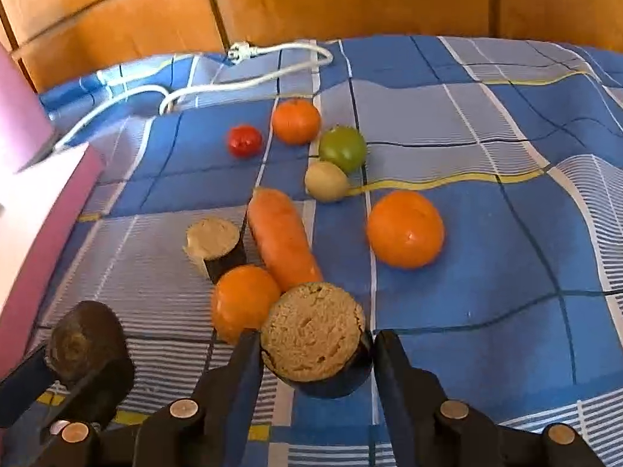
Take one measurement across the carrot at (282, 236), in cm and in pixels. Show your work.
True span ≈ 2.6 cm
Endpoints: (257, 246), (304, 228)
Apparent span = √((304 − 257)² + (246 − 228)²) = 50 px
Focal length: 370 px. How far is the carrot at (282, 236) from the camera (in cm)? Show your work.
Distance from the camera = focal length × true span ÷ apparent span = 370 × 2.6 ÷ 50 = 19.2 cm
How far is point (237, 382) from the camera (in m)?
0.09
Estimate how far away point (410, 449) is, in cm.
7.1
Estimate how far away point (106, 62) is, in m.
0.47
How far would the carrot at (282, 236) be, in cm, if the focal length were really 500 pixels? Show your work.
Distance from the camera = focal length × true span ÷ apparent span = 500 × 2.6 ÷ 50 = 26.0 cm
